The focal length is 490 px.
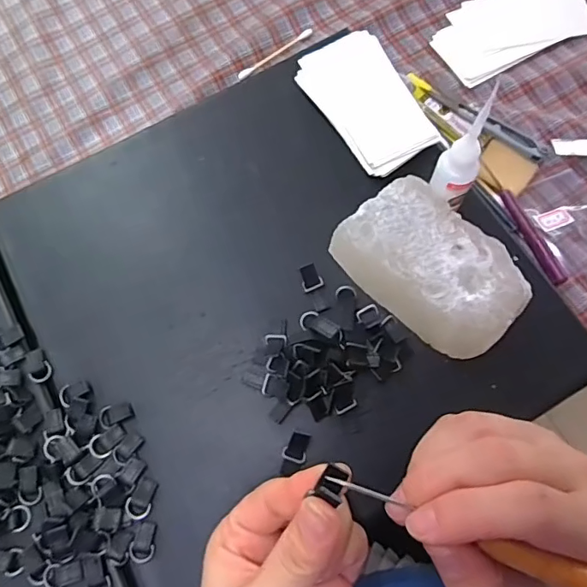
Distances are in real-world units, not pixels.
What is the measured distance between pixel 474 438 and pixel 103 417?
0.211 meters

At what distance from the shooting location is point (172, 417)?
299 mm

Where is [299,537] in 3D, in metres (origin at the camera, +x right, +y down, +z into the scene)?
(0.003, 0.095, 0.192)

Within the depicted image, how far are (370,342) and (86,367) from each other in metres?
0.177

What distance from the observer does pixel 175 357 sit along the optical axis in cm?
31.6

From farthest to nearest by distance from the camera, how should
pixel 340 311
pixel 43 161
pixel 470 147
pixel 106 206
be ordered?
pixel 43 161 > pixel 106 206 > pixel 340 311 > pixel 470 147

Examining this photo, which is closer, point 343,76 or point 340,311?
point 340,311

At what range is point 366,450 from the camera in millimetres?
290

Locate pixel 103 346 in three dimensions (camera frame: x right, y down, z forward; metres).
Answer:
(-0.121, 0.034, 0.315)

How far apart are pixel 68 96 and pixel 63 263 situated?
15.7cm

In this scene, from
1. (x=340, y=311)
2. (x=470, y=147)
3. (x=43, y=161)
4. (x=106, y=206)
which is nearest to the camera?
(x=470, y=147)

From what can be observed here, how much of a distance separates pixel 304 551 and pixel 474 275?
175mm

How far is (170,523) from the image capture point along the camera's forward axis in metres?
0.278

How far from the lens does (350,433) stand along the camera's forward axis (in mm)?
292

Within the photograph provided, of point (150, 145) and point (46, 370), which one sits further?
point (150, 145)

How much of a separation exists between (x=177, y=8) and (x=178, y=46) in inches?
1.51

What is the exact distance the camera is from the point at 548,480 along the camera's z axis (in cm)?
18.7

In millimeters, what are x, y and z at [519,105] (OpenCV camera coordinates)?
(174, -145, 380)

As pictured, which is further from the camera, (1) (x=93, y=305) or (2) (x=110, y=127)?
(2) (x=110, y=127)

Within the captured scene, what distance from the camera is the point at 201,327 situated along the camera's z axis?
0.323m

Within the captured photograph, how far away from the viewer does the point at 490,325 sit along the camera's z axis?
0.904 ft

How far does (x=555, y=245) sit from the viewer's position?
0.348 metres

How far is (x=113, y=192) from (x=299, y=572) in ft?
0.878
